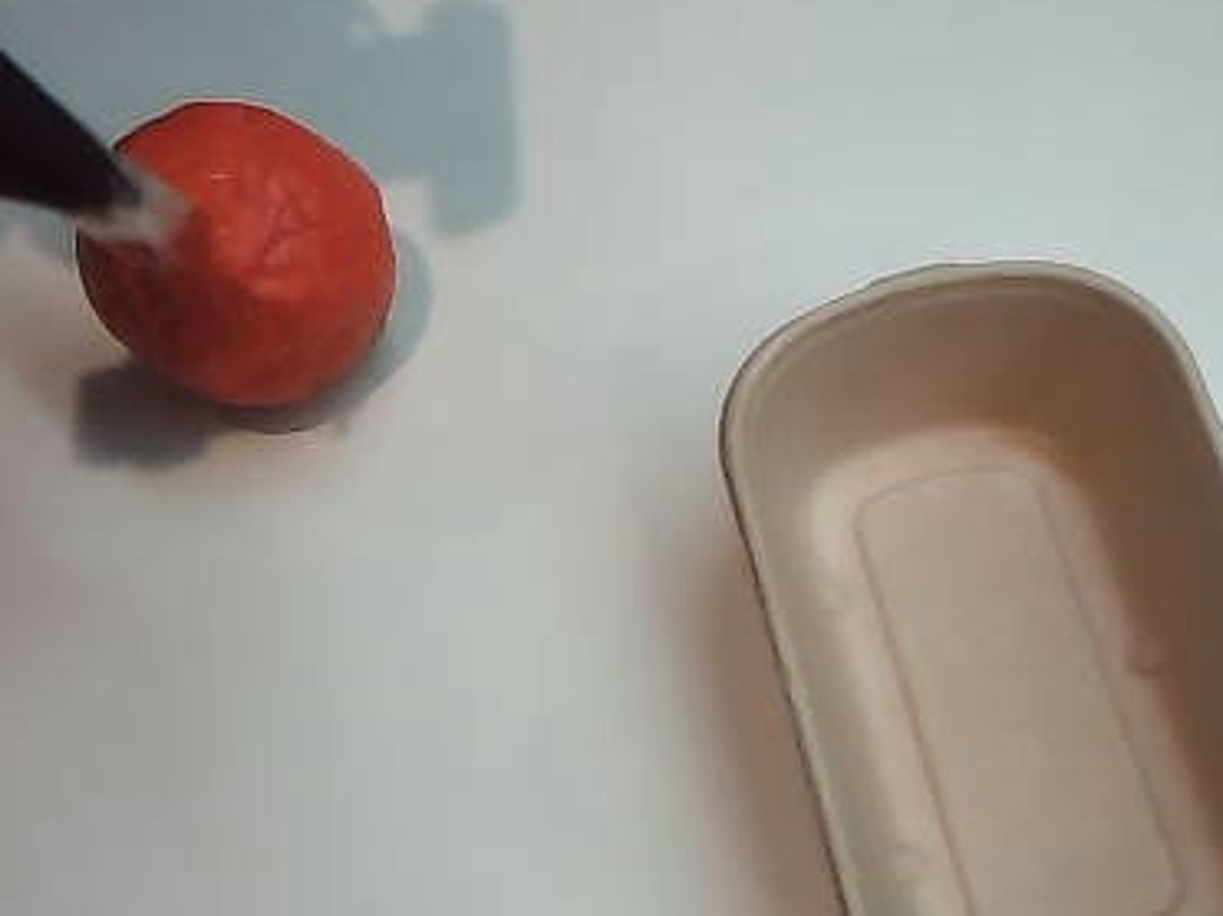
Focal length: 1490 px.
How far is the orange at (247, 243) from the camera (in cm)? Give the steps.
Physical span ≈ 7.2 cm
Endpoints: (182, 387), (302, 123)
Span in the image = sqrt((302 - 182)^2 + (387 - 123)^2) = 290 px
Distance from the camera = focal length * physical span / span in the image = 1490 * 7.2 / 290 = 37.0 cm
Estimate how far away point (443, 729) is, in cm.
37.1
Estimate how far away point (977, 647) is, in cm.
37.5
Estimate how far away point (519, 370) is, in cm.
41.5
